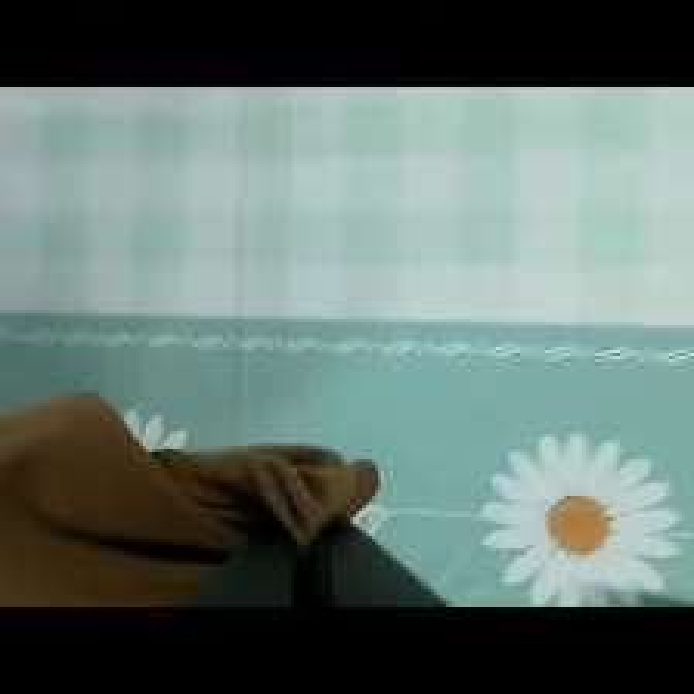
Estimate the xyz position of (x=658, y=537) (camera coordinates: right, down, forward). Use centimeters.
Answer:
(23.7, 10.1, 47.4)

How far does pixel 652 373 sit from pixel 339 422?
215mm

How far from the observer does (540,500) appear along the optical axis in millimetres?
491

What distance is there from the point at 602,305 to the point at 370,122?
0.691ft

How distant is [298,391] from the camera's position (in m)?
0.52

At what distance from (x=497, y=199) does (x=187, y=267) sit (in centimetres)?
23.2

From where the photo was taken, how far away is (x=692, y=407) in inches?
18.68

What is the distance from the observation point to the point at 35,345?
561 mm

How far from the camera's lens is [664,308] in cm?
47.8

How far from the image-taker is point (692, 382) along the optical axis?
475mm

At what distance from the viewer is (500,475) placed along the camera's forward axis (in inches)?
19.54

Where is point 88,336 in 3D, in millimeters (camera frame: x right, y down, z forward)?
(-166, -39, 554)

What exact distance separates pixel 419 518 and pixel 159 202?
1.007 feet

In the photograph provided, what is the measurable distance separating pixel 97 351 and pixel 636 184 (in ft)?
1.34

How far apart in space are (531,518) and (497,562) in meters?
0.04

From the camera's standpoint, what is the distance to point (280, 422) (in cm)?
52.7

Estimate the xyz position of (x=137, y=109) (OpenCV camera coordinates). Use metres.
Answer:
(-0.126, -0.213, 0.549)

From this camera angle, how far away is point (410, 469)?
0.51m
